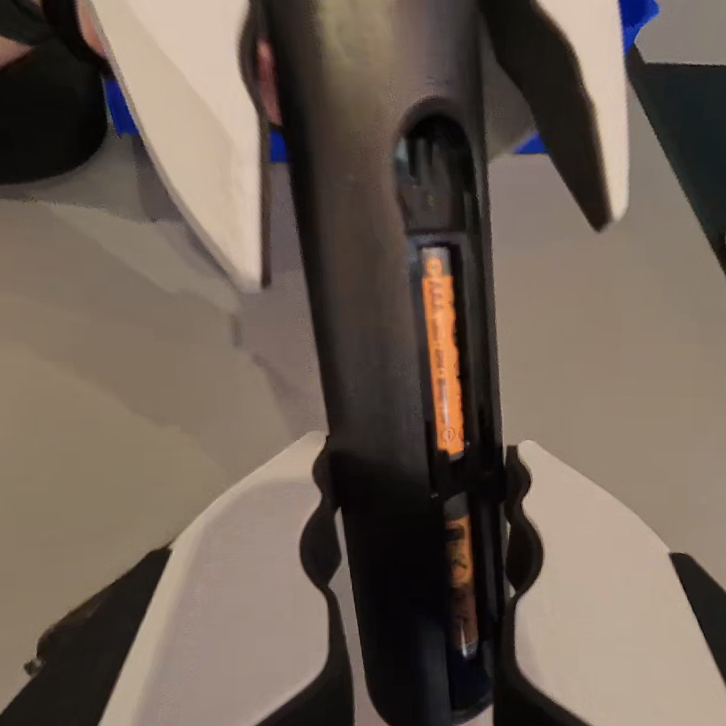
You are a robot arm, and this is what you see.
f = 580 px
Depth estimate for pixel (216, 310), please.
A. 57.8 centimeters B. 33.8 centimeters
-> B.
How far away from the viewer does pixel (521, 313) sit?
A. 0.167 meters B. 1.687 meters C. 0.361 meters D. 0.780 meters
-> C.
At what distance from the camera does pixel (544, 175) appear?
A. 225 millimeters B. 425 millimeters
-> B.
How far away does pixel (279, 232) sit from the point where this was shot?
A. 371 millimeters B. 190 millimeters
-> A.
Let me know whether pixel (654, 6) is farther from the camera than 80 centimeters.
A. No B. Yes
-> A.
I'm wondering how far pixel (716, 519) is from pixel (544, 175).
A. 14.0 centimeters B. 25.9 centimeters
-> B.
